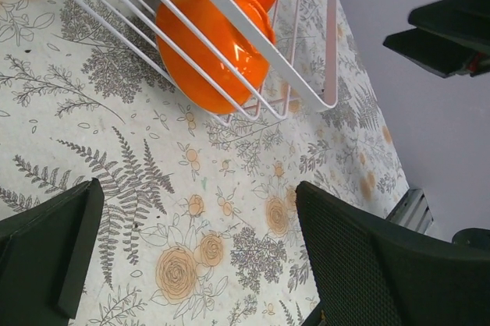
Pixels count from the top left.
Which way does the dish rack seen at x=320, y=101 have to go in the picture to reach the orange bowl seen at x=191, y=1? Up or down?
up

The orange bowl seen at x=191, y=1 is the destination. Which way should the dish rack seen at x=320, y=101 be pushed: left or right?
left

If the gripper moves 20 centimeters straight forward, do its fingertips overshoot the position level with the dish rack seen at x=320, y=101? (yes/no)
yes

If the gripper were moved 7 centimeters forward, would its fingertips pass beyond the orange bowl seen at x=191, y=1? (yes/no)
no

